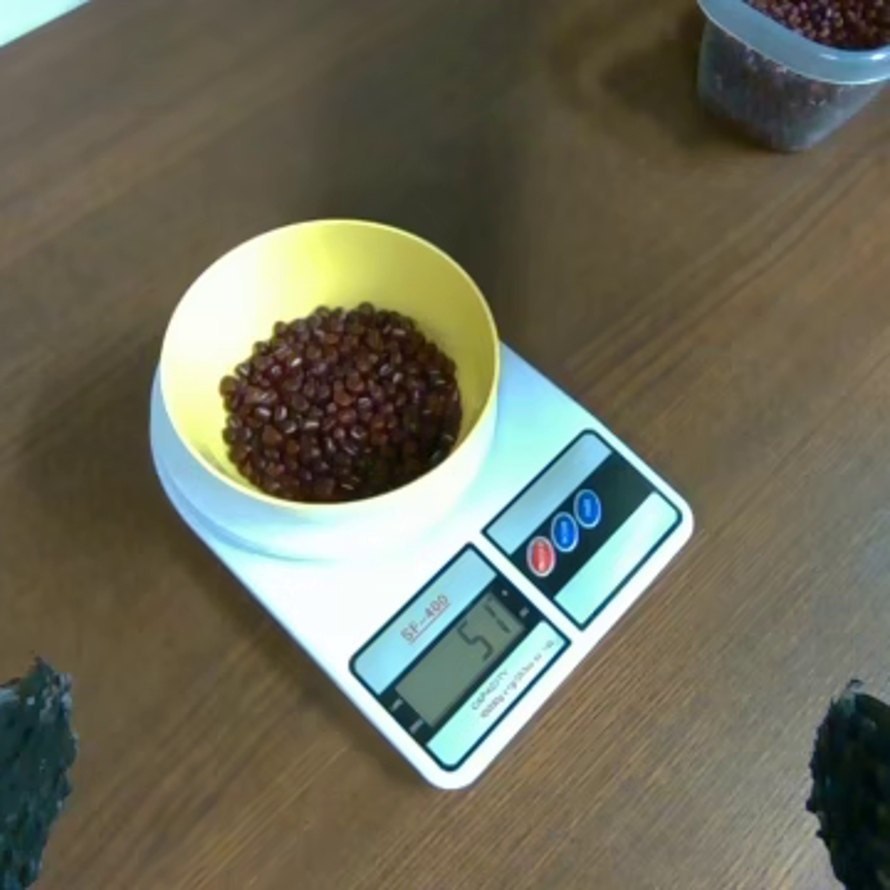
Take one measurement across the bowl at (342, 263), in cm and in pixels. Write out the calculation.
Actual size ≈ 12.7 cm
Edge pixels: (306, 224), (360, 549)
Apparent size = √((360 − 306)² + (549 − 224)²) = 329 px
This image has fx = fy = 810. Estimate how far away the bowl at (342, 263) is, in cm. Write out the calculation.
Distance from the camera = focal length × actual size / apparent size = 810 × 12.7 / 329 = 31.3 cm
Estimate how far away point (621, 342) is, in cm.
39.2
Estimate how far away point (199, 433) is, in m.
0.296
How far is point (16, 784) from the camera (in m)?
0.084
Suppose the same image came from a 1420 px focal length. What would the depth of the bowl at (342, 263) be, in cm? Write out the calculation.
Distance from the camera = focal length × actual size / apparent size = 1420 × 12.7 / 329 = 54.8 cm
